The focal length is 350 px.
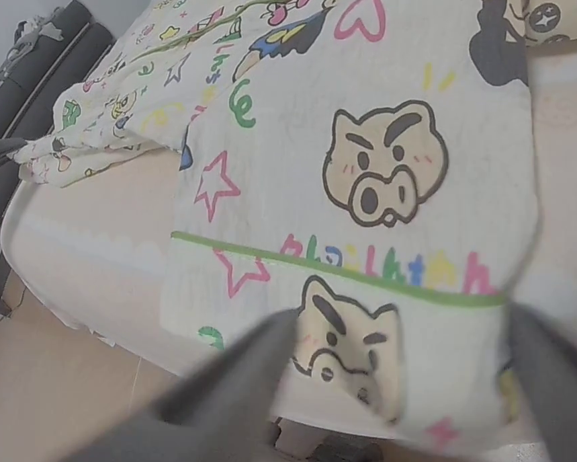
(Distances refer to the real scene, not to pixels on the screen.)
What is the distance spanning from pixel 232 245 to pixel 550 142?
0.115 meters

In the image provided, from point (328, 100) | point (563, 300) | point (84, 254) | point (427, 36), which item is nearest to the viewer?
point (563, 300)

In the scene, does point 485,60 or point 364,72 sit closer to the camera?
point 485,60

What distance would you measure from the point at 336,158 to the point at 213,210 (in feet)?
0.194

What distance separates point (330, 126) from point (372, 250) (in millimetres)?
44

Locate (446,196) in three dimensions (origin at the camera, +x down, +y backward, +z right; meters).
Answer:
(-0.008, -0.090, 0.043)

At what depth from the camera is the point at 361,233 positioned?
104 millimetres

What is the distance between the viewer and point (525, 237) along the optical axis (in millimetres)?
79

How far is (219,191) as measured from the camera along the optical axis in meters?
0.147

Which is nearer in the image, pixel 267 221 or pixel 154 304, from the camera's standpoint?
pixel 267 221

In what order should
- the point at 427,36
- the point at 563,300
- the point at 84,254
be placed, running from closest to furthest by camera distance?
the point at 563,300 < the point at 427,36 < the point at 84,254

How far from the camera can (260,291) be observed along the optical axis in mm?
122

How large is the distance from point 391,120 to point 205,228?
0.085 metres

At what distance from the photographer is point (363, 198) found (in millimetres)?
104

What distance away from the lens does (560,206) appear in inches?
3.06

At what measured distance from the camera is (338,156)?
4.39 inches

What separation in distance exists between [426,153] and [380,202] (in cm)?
2.0

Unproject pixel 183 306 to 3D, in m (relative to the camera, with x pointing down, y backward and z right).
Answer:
(0.029, -0.141, -0.041)

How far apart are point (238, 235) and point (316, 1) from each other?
162 millimetres

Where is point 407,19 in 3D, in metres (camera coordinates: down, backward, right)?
(-0.070, -0.097, 0.037)

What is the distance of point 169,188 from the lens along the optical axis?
0.190 meters

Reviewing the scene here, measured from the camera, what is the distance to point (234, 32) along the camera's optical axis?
0.235 m

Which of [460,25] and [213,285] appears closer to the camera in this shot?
[460,25]
